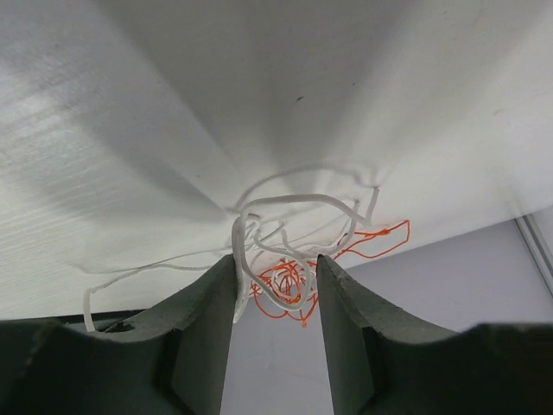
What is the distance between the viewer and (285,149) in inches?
3.82

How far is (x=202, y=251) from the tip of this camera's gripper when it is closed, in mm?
74

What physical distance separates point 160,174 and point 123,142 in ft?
0.066

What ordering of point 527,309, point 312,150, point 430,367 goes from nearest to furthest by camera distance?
point 430,367 → point 312,150 → point 527,309

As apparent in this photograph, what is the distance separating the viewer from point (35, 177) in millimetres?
79

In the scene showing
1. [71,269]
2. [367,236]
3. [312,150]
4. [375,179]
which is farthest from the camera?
[367,236]

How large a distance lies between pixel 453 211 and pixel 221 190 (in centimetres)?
28.3

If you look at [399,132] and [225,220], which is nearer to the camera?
[399,132]

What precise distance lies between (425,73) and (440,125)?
0.038m

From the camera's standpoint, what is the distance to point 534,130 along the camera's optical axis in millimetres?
140

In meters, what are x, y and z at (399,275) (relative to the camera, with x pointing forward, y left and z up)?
(0.799, -0.285, -0.147)

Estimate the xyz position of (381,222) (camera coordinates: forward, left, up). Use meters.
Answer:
(0.278, -0.084, -0.008)

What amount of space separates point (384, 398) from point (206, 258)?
0.185m

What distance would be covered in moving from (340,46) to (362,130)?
0.129 ft

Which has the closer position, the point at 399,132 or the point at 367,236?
the point at 399,132

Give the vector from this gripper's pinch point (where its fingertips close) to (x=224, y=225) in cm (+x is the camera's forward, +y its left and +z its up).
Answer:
(1.4, 2.5, 1.1)

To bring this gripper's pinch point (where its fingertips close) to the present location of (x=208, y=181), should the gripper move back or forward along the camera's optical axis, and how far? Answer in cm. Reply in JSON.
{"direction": "back", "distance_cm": 4.3}

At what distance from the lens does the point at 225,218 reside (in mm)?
152

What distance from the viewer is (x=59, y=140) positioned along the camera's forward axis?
6.7cm

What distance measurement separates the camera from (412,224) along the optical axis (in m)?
0.343

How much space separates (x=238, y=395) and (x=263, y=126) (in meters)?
0.854

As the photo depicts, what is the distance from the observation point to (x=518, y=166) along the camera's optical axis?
0.669 ft

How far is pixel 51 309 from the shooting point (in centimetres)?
31.0

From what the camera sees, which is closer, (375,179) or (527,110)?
(527,110)

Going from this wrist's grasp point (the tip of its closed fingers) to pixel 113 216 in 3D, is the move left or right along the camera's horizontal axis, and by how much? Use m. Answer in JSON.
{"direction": "left", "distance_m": 0.055}

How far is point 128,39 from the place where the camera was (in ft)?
0.159

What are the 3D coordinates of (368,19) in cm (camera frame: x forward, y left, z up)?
(5.6, -1.5, 3.2)
